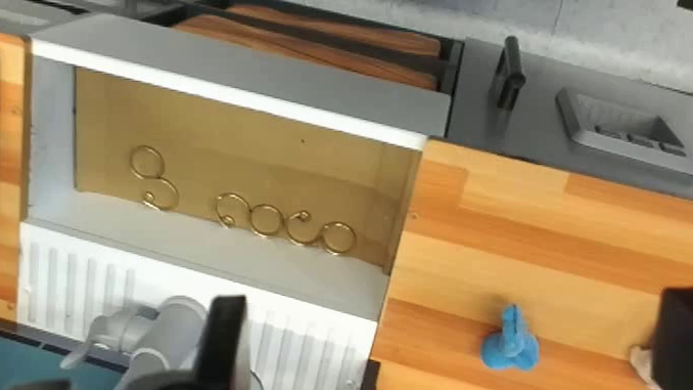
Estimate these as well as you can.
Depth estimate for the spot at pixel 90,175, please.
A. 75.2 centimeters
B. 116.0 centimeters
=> A.
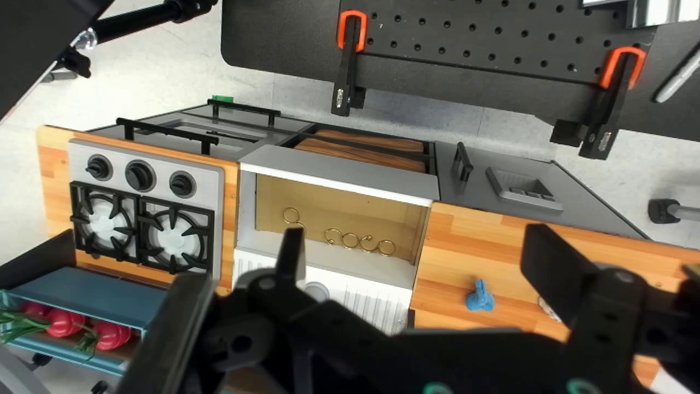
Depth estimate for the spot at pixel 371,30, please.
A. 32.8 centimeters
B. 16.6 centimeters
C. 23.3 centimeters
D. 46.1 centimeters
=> D.
